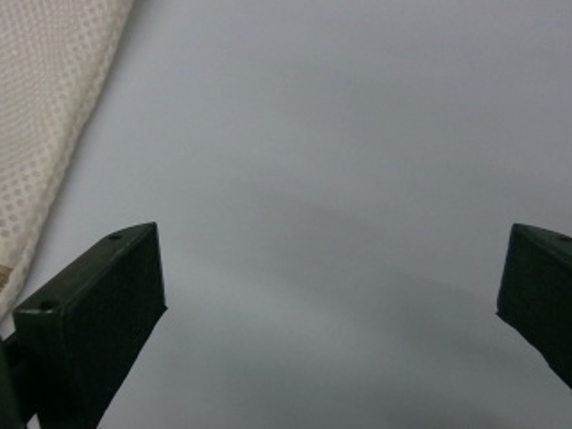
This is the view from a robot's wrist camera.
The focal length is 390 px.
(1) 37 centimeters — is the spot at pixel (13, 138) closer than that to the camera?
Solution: Yes.
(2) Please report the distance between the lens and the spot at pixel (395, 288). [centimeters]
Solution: 13.0
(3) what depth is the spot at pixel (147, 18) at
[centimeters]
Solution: 17.2
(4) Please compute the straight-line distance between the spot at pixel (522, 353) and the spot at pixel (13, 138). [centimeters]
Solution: 19.9
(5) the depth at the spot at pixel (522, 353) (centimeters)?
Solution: 12.1
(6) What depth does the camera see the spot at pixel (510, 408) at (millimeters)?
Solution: 117
